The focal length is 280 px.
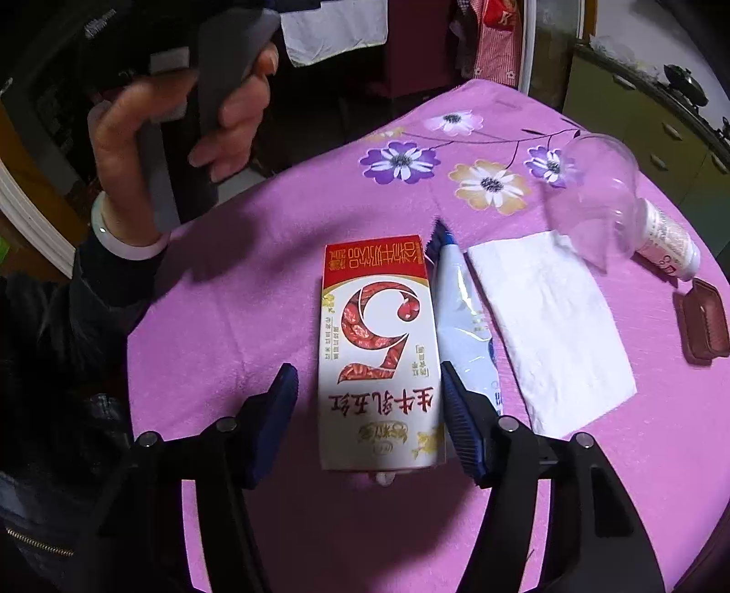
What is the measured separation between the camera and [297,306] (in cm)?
17.6

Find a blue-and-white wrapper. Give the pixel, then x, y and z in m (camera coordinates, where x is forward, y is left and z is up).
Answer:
(461, 319), at (0.130, -0.048, -0.009)

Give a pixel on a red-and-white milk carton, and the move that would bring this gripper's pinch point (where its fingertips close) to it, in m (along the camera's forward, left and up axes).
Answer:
(381, 347), offset (-0.010, -0.007, 0.017)

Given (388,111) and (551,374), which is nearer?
(551,374)

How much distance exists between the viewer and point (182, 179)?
4.66 inches

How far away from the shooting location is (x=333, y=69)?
0.81 m

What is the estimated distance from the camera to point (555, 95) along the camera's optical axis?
0.93 m

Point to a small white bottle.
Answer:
(666,242)

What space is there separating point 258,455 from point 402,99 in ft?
4.43

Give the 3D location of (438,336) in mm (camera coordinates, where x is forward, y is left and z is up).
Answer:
(126, -35, -16)

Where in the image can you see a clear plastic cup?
[593, 196]

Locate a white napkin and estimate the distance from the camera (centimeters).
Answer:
[552, 329], 14.1 centimeters

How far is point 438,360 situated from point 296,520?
0.374ft

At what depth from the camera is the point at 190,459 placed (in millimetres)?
61

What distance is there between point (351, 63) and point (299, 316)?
1.12 meters

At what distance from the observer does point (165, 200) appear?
0.12 metres

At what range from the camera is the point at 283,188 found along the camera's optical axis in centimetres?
24.1

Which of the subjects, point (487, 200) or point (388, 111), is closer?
point (487, 200)

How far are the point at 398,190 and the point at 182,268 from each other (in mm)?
200

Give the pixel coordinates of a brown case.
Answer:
(703, 319)

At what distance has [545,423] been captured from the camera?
0.12 m

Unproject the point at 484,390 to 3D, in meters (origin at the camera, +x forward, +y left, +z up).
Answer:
(0.118, -0.056, -0.042)

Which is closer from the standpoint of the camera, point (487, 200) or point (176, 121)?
point (176, 121)
